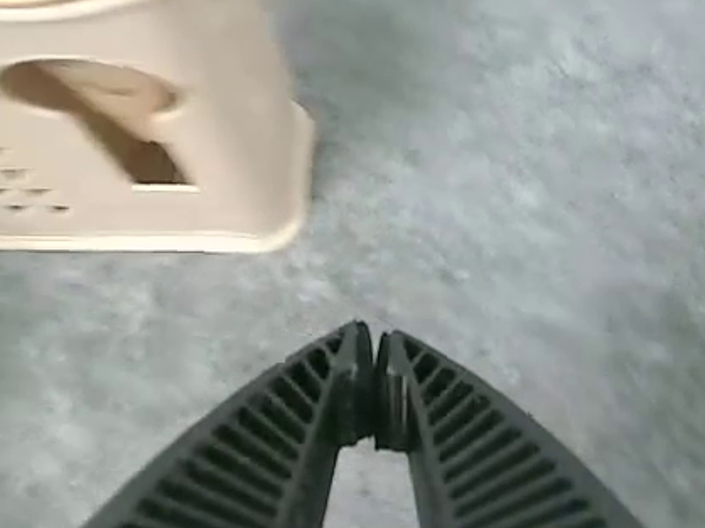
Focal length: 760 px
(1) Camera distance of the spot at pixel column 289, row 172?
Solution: The z-distance from the camera to the spot at pixel column 289, row 172 is 0.303 m.
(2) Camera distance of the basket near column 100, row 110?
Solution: The z-distance from the camera to the basket near column 100, row 110 is 0.229 m.
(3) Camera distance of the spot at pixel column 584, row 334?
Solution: The z-distance from the camera to the spot at pixel column 584, row 334 is 0.288 m.
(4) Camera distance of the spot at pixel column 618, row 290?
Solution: The z-distance from the camera to the spot at pixel column 618, row 290 is 0.293 m.
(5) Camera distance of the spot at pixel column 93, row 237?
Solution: The z-distance from the camera to the spot at pixel column 93, row 237 is 0.313 m.
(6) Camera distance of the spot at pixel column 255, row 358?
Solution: The z-distance from the camera to the spot at pixel column 255, row 358 is 0.299 m.
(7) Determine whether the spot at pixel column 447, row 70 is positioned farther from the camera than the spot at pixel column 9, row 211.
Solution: Yes.
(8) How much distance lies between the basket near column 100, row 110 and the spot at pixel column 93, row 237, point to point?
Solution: From the basket near column 100, row 110 to the spot at pixel column 93, row 237 it is 0.095 m.
